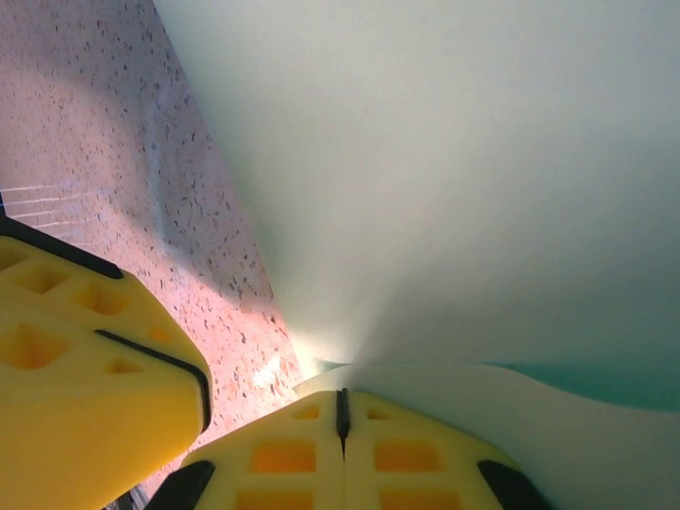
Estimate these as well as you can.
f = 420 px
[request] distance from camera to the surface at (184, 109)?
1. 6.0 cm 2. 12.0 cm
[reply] 2
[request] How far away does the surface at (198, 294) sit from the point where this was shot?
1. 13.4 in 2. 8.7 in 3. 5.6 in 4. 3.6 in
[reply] 3
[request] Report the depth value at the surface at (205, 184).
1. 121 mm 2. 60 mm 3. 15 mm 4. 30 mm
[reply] 1
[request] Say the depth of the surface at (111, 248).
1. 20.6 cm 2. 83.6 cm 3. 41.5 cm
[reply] 1
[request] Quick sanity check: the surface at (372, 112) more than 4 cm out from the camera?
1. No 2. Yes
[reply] 2
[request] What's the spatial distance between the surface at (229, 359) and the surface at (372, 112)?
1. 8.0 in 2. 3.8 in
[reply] 2
